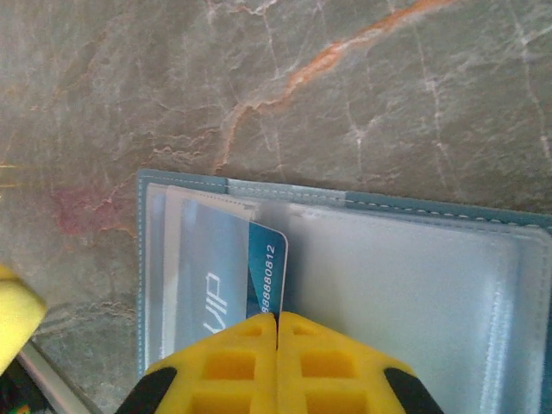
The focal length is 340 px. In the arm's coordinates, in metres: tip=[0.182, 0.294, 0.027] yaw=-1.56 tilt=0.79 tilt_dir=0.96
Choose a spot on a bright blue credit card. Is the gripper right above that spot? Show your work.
Bright blue credit card: at (233, 258)
Spot straight below the gripper: (308, 317)
Error right in the image ≈ -0.021 m
Error up in the image ≈ 0.017 m
Image right, in the arm's axes = (cos(yaw), sin(yaw)) = (cos(-1.56), sin(-1.56)) = (0.011, -1.000)
Image up, in the arm's axes = (-sin(yaw), cos(yaw)) = (1.000, 0.011)
Move = error right · image right + error up · image up = -0.021 · (0.011, -1.000) + 0.017 · (1.000, 0.011) = (0.017, 0.021) m
New position = tip + move = (0.182, 0.294) + (0.017, 0.021) = (0.199, 0.315) m
Distance to move = √(0.017² + 0.021²) = 0.027 m
Lined up (within 0.02 m)? 0.027 ≥ 0.02, so no
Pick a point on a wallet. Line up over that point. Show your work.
Wallet: at (440, 285)
Spot straight below the gripper: (308, 317)
Error right in the image ≈ 0.039 m
Error up in the image ≈ 0.018 m
Image right, in the arm's axes = (cos(yaw), sin(yaw)) = (cos(-1.56), sin(-1.56)) = (0.011, -1.000)
Image up, in the arm's axes = (-sin(yaw), cos(yaw)) = (1.000, 0.011)
Move = error right · image right + error up · image up = 0.039 · (0.011, -1.000) + 0.018 · (1.000, 0.011) = (0.018, -0.039) m
New position = tip + move = (0.182, 0.294) + (0.018, -0.039) = (0.200, 0.255) m
Distance to move = √(0.018² + (-0.039)²) = 0.043 m
Lined up to begin with (within 0.02 m)? 0.043 ≥ 0.02, so no
